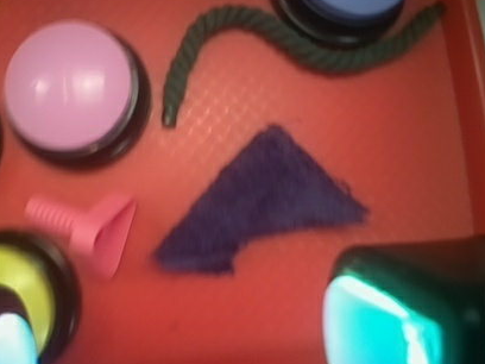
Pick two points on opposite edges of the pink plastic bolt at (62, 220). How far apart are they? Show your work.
Real span ≈ 6.1 cm
Edge pixels: (25, 209), (125, 240)
Span in pixels = √((125 − 25)² + (240 − 209)²) = 105 px
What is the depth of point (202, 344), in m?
0.23
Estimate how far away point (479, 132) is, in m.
0.23
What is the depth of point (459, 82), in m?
0.25
